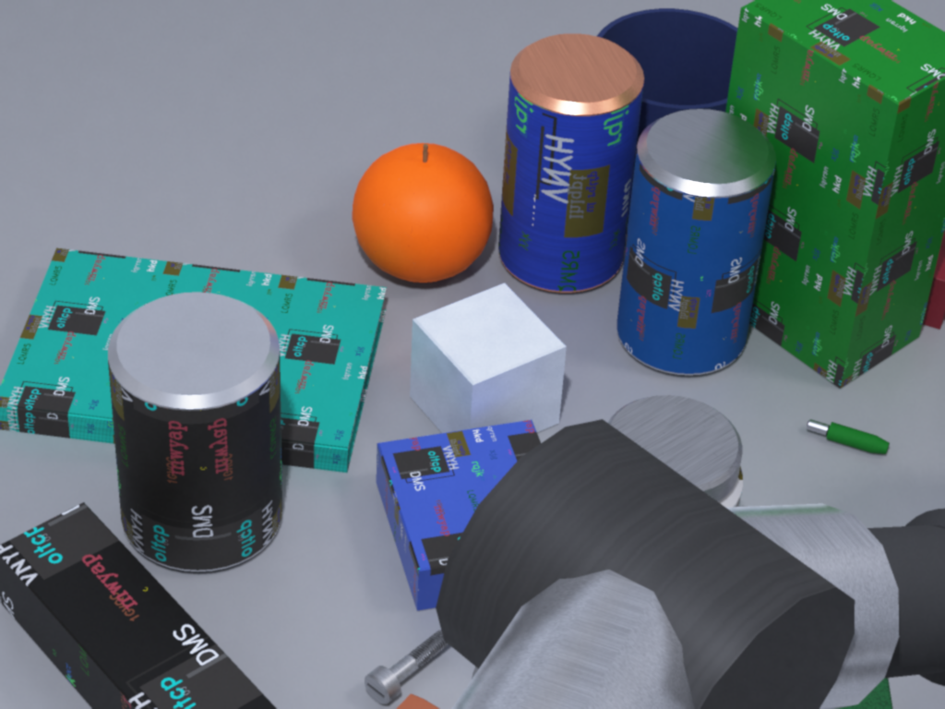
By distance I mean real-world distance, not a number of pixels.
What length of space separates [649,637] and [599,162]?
22.82 inches

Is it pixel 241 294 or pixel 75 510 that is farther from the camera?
pixel 241 294

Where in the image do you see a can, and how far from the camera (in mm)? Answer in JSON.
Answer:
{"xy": [568, 162], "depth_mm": 1154}

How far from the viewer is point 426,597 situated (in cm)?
104.8

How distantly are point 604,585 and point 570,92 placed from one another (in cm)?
55.7

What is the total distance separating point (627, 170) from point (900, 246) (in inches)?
5.58

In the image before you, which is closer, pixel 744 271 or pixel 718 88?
pixel 744 271

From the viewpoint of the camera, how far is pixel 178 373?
100.0cm

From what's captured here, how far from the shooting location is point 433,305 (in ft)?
3.956

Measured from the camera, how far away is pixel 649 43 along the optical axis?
1.278 meters

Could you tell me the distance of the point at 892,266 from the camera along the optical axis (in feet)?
3.732

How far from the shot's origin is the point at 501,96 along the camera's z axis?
1340 millimetres

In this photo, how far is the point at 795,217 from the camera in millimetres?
1141

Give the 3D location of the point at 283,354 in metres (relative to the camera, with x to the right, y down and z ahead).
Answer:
(-0.092, 0.000, 1.150)

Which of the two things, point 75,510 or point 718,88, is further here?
point 718,88

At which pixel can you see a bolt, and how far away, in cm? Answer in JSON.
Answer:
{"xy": [391, 678], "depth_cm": 100.6}

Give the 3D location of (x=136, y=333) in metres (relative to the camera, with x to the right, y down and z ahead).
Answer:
(-0.145, -0.009, 1.018)

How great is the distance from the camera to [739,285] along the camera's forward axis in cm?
113.9
